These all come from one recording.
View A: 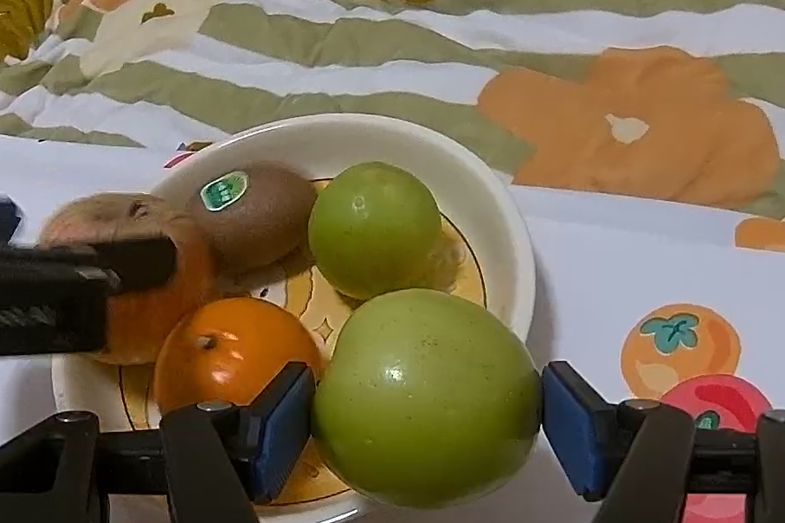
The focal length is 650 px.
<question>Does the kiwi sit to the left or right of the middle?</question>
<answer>left</answer>
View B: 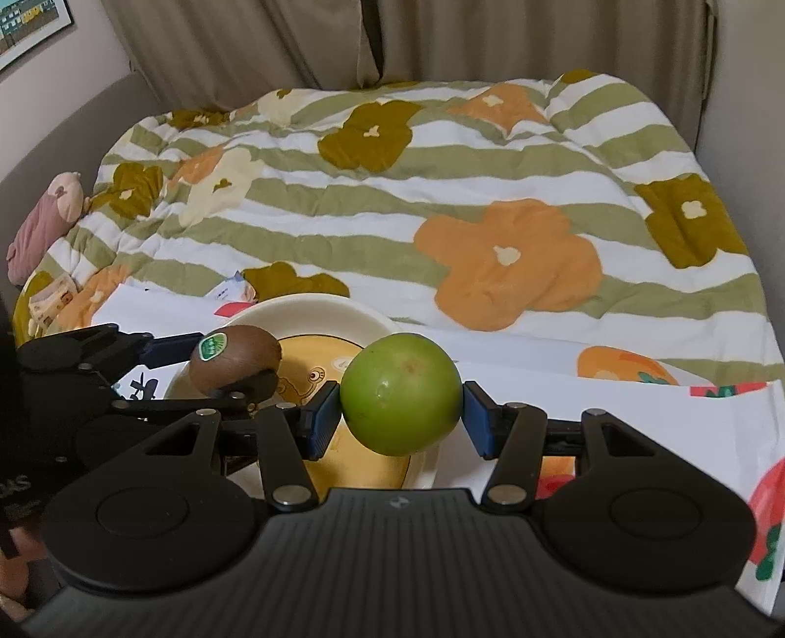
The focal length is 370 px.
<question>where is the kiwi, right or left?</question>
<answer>left</answer>
